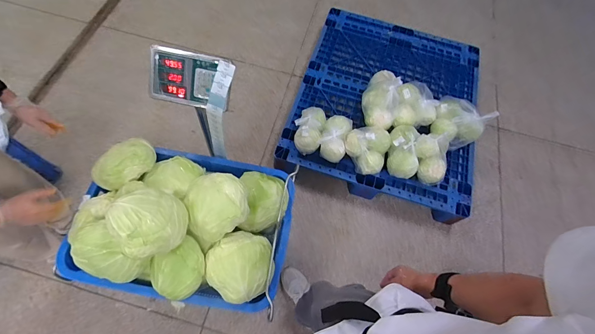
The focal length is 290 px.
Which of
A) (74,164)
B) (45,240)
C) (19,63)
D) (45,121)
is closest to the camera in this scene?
(45,121)

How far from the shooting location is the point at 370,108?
1.483m

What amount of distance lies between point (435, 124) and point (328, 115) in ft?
1.769

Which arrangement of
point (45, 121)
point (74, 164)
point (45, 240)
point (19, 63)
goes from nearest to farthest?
point (45, 121) → point (45, 240) → point (74, 164) → point (19, 63)

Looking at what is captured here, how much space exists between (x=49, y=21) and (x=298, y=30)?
5.695 feet

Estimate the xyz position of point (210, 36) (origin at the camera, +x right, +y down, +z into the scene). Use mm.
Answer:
(-581, -870, 1954)

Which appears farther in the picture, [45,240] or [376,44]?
[376,44]

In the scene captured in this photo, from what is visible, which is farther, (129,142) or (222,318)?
(222,318)

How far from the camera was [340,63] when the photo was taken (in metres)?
1.791

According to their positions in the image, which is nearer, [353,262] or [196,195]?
[196,195]

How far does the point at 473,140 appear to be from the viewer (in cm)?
152.6

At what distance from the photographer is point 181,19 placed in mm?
1987

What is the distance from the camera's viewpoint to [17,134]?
137.2cm

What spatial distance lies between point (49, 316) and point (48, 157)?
2.528ft

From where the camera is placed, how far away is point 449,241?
1.458m

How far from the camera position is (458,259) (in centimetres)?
140.6

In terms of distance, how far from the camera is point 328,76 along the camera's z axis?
67.22 inches

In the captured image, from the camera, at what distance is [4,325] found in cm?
112.3

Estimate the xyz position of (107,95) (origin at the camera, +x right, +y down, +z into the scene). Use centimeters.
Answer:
(-108.7, -40.9, 163.5)

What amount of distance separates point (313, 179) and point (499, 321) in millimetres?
1168

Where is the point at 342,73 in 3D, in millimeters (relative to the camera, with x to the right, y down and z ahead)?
(262, -542, 1737)

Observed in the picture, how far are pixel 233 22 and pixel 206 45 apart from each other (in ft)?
0.851

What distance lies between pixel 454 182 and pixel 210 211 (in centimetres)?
118.5
